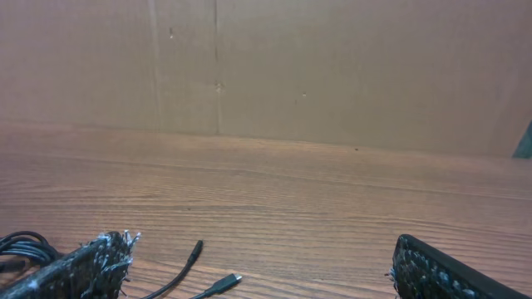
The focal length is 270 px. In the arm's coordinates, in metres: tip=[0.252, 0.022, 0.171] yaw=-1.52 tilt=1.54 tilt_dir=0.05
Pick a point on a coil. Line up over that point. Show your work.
Coil: at (17, 244)
Going straight down, the gripper lands: below the image
Offset right in the image ≈ -0.265 m
Offset up in the image ≈ 0.145 m
Image right, in the arm's axes = (cos(yaw), sin(yaw)) = (cos(-1.52), sin(-1.52)) = (0.051, -0.999)
Image up, in the arm's axes = (-sin(yaw), cos(yaw)) = (0.999, 0.051)
Move = offset right * image right + offset up * image up = -0.265 * (0.051, -0.999) + 0.145 * (0.999, 0.051) = (0.131, 0.272) m
Target = tip + move = (0.252, 0.022) + (0.131, 0.272) = (0.383, 0.294) m
Length of the move = sqrt(0.131^2 + 0.272^2) = 0.302 m
Already lined up (within 0.02 m)? 0.302 >= 0.02, so no
